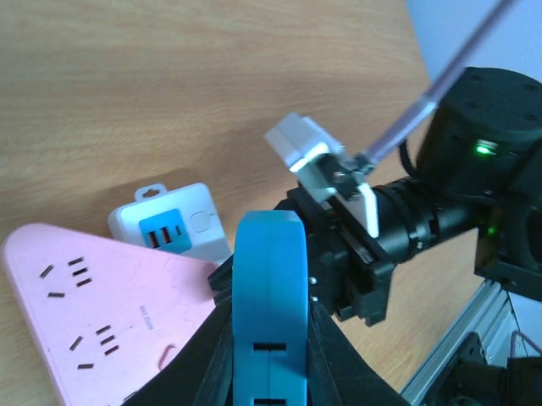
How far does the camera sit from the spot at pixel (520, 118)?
164 millimetres
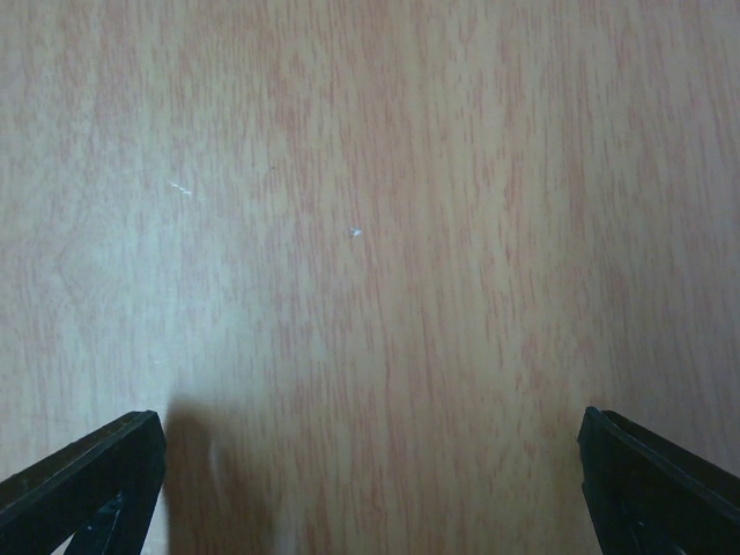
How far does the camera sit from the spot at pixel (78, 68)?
112 millimetres
